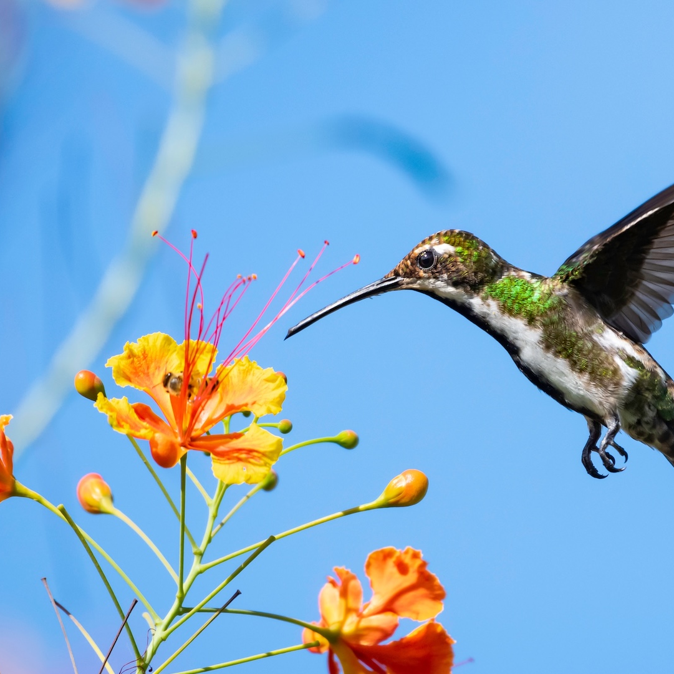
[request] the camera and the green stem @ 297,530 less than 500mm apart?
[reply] yes
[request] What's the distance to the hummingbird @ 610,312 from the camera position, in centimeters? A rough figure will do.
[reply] 36
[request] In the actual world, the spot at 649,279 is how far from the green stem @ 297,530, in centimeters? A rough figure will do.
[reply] 13
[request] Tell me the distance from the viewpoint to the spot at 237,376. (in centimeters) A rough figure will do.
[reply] 27
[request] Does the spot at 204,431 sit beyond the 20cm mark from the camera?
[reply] yes
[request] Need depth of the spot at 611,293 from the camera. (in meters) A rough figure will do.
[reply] 0.36
